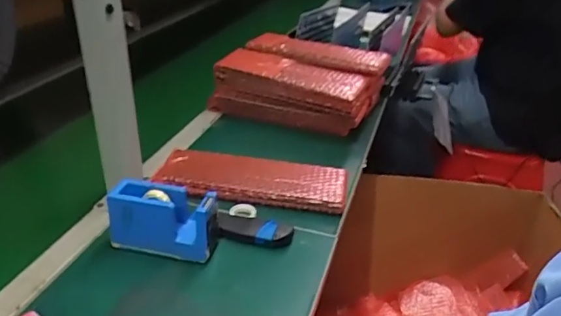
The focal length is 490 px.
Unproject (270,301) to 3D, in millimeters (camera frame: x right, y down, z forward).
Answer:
(-12, 164, 568)

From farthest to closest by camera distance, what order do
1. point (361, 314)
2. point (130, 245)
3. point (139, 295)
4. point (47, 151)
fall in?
point (361, 314)
point (47, 151)
point (130, 245)
point (139, 295)

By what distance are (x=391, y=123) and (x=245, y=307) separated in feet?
3.761

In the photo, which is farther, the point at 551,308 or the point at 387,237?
the point at 387,237

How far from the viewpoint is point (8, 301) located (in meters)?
0.551

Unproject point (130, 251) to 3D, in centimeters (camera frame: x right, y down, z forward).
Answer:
(-18.9, 11.7, 62.4)

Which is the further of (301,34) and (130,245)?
(301,34)

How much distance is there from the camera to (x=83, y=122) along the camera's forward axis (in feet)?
3.001

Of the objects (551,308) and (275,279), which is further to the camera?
(275,279)

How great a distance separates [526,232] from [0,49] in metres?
1.218

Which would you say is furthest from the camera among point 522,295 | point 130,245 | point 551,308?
point 522,295

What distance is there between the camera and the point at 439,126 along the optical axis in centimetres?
117.6

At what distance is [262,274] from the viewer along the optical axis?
0.605m

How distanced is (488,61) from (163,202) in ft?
3.838

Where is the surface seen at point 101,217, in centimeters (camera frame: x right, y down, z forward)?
(-25.2, 8.4, 69.5)

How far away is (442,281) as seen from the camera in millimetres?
1175

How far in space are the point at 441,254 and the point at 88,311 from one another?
2.818 feet

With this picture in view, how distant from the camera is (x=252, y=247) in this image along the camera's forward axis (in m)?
0.644

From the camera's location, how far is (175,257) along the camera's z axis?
0.618m

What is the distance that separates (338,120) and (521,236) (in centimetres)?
56.4

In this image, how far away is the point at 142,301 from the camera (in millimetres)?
557

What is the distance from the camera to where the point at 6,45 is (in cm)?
100.9

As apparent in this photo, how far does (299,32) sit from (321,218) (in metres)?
0.600
